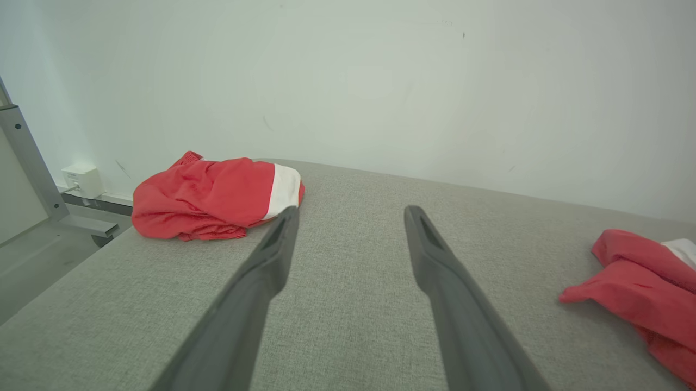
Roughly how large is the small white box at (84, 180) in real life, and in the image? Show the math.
Physical span ≈ 9.6 cm
Edge pixels: (68, 186), (99, 176)
Apparent span = √((99 − 68)² + (186 − 176)²) = 33 px
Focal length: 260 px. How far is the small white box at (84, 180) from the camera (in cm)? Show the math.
Distance = focal length × physical span / apparent span = 260 × 9.6 / 33 = 75.6 cm
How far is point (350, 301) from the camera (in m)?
0.23
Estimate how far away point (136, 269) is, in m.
0.25
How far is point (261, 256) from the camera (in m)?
0.08
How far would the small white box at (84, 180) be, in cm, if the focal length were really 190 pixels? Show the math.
Distance = focal length × physical span / apparent span = 190 × 9.6 / 33 = 55.3 cm
